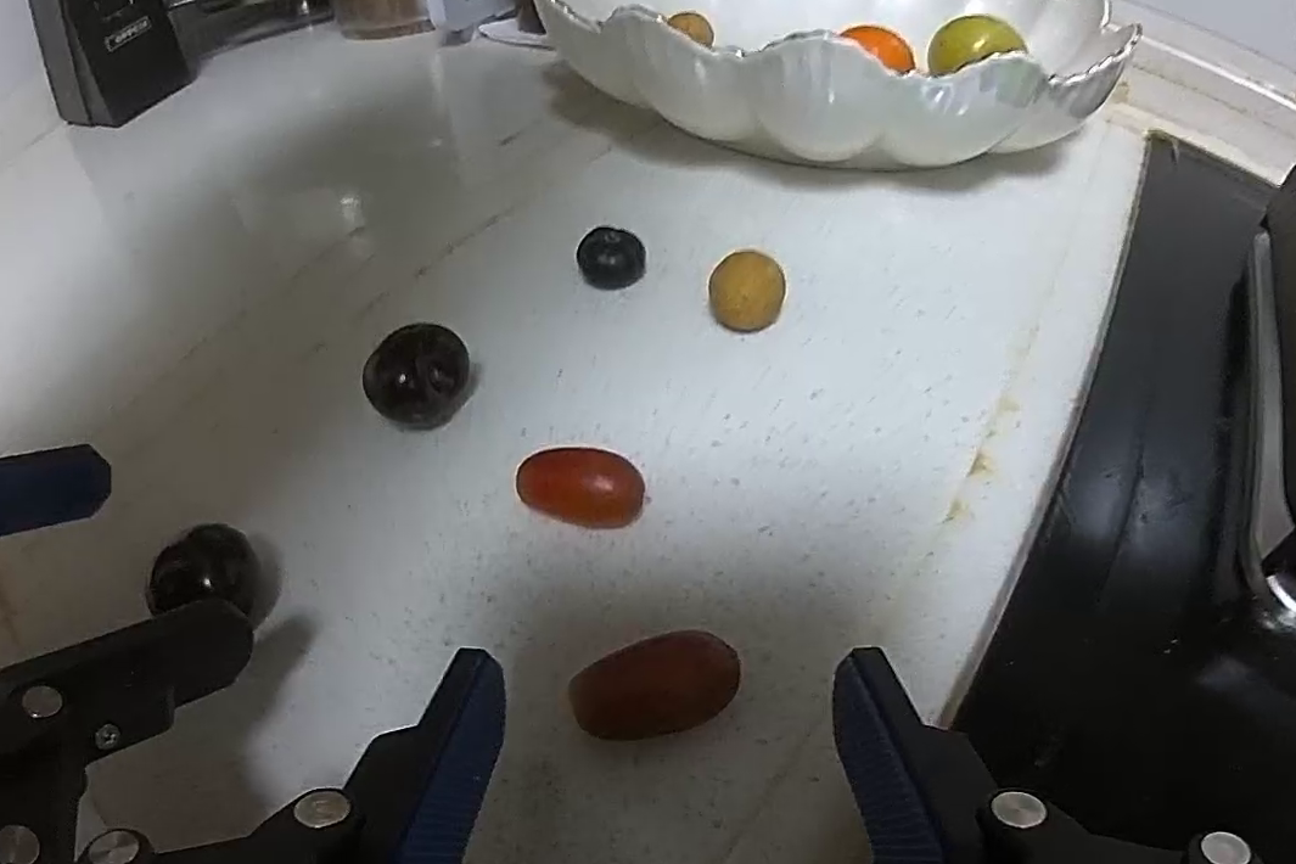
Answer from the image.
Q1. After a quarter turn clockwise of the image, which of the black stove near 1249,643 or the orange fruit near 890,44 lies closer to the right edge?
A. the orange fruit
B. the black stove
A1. A

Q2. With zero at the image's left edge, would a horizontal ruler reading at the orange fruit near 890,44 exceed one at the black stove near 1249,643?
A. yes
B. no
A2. B

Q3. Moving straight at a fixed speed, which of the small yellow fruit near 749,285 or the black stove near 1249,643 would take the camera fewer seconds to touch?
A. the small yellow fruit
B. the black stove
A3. B

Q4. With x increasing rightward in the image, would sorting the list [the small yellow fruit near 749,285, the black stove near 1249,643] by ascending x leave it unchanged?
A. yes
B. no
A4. A

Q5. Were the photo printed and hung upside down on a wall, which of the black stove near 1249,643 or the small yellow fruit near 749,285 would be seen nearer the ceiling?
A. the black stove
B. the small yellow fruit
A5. A

